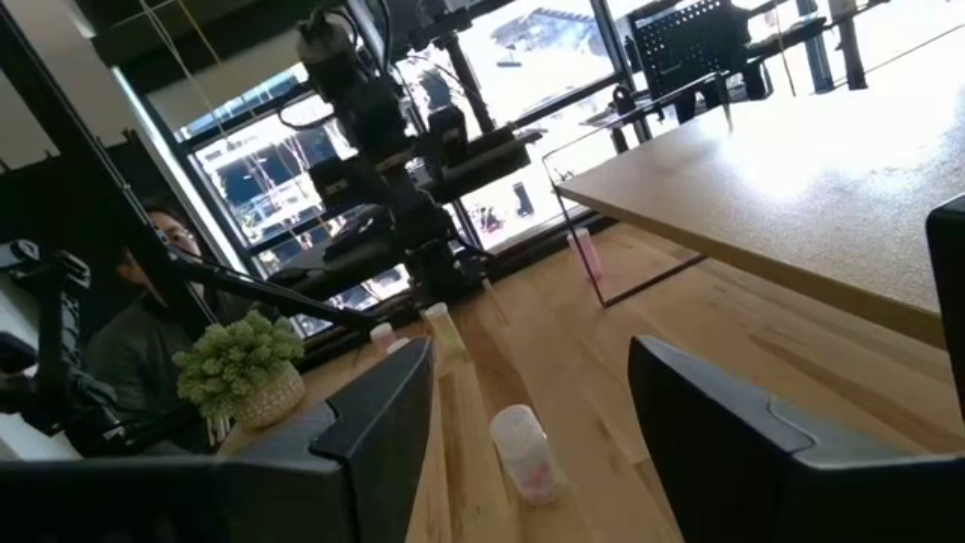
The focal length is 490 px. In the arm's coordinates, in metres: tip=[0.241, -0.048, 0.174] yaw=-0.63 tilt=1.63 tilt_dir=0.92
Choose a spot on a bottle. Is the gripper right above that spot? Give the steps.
Bottle: at (525, 450)
Where the gripper would land: below the image
Offset right in the image ≈ -0.050 m
Offset up in the image ≈ 0.167 m
Image right, in the arm's axes = (cos(yaw), sin(yaw)) = (cos(-0.63), sin(-0.63)) = (0.808, -0.589)
Image up, in the arm's axes = (-sin(yaw), cos(yaw)) = (0.589, 0.808)
Move = offset right × image right + offset up × image up = -0.050 × (0.808, -0.589) + 0.167 × (0.589, 0.808) = (0.058, 0.164) m
New position = tip + move = (0.241, -0.048) + (0.058, 0.164) = (0.299, 0.116) m
Length of the move = √(0.058² + 0.164²) = 0.174 m
Lined up (within 0.02 m)? 0.174 ≥ 0.02, so no
